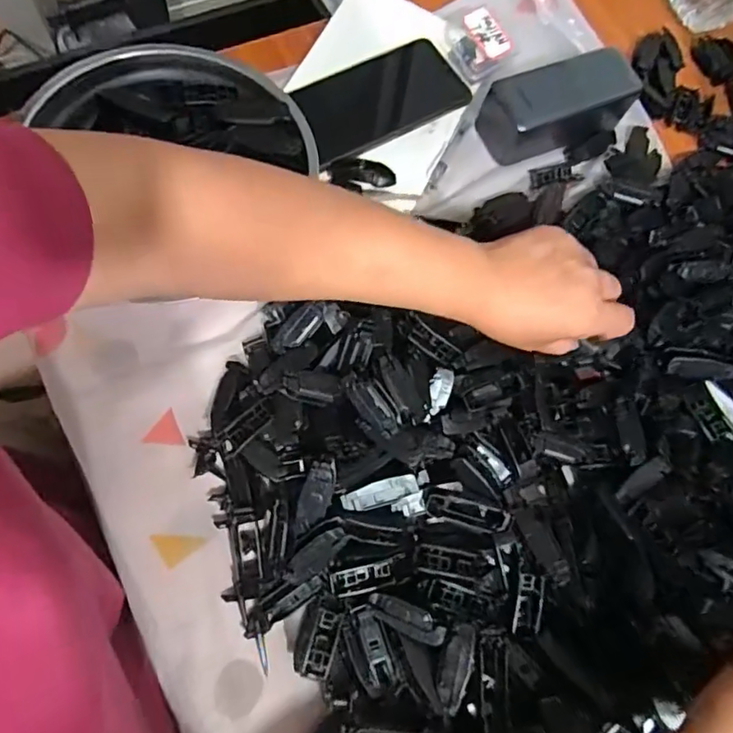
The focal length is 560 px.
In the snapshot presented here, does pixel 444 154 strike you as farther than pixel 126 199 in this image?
Yes

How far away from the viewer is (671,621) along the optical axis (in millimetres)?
359

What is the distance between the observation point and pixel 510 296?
346mm

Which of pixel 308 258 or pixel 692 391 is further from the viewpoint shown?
pixel 692 391

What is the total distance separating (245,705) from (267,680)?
0.059 feet

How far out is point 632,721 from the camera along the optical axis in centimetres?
33.5

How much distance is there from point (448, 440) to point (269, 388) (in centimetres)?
12.7

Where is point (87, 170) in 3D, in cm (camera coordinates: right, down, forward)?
(-11.5, -8.1, 23.2)

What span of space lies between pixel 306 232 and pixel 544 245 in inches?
6.30

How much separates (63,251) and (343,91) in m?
0.35

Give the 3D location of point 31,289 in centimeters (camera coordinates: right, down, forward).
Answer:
(-12.7, -2.9, 21.3)

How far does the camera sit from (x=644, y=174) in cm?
48.8

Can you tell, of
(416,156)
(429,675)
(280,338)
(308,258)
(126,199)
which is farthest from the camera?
(416,156)

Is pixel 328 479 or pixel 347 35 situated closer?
pixel 328 479

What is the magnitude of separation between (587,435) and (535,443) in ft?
0.13

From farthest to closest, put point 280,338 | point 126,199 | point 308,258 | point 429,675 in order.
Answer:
point 280,338 → point 429,675 → point 308,258 → point 126,199

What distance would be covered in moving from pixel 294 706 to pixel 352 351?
227mm

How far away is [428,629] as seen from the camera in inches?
13.12

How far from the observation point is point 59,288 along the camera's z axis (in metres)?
0.22

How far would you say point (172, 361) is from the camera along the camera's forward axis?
1.311 feet

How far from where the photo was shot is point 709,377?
399 millimetres

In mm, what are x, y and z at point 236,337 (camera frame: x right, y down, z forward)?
(-95, -21, 410)

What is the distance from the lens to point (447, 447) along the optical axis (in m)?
0.38
